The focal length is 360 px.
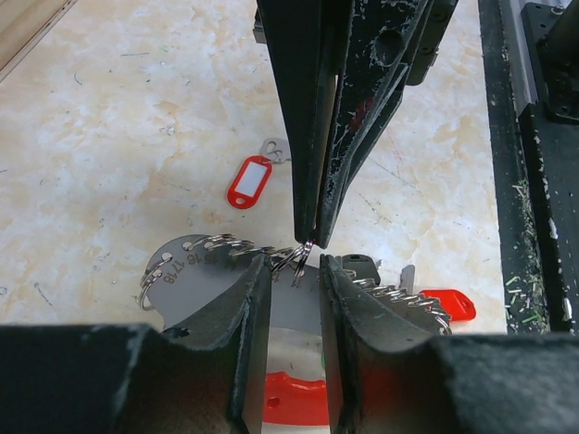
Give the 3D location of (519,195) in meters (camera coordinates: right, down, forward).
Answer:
(0.198, -0.018, 0.307)

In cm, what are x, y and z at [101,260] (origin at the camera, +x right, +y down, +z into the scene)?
(-11.9, 2.7, 22.8)

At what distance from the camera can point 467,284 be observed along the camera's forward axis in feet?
0.796

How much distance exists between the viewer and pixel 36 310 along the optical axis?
20.9 centimetres

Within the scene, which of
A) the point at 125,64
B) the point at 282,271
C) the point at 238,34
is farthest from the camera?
the point at 238,34

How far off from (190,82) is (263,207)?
0.143 m

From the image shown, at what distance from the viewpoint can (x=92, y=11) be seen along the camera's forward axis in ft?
1.169

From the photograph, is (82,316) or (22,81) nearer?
(82,316)

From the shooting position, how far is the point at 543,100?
339mm

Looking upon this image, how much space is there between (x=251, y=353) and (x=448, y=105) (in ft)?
1.052

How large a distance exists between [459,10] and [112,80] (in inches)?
15.40

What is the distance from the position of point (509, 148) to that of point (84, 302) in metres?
0.368

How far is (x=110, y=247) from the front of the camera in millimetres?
233

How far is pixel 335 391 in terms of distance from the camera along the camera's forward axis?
0.093 m

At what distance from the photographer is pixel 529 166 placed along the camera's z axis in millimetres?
318

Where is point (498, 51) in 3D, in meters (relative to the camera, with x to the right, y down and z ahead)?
(0.244, -0.194, 0.416)

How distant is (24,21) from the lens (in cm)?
31.0

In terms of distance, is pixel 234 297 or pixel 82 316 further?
pixel 82 316

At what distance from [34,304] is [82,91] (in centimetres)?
18.2

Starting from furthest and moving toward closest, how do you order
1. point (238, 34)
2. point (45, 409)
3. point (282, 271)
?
point (238, 34)
point (282, 271)
point (45, 409)

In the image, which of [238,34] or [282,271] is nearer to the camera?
[282,271]

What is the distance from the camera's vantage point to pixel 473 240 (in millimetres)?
261

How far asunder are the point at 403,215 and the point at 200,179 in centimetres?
15.2
